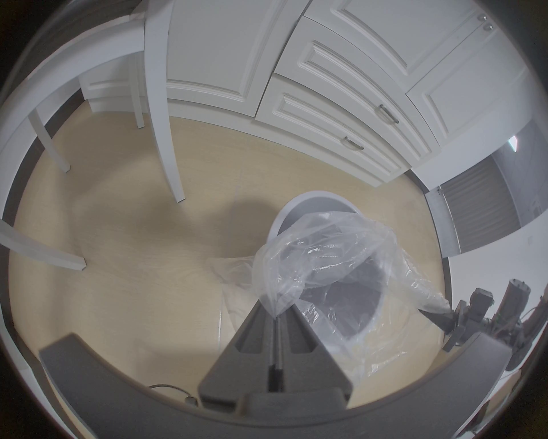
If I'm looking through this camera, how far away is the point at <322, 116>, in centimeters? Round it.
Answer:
around 44 centimeters
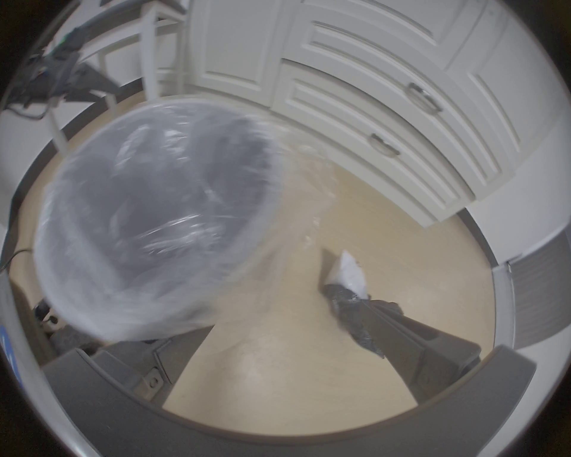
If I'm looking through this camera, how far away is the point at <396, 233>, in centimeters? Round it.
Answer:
around 47 centimeters
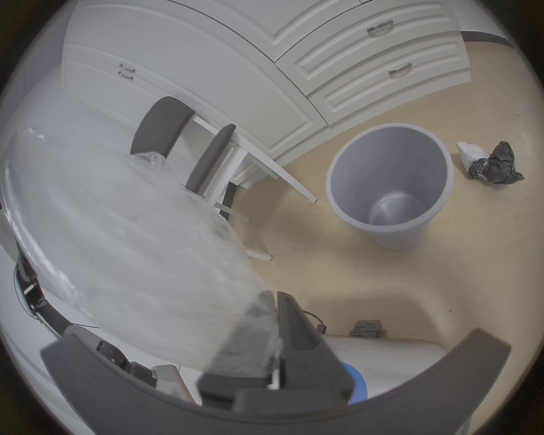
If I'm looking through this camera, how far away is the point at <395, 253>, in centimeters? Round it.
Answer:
around 32 centimeters
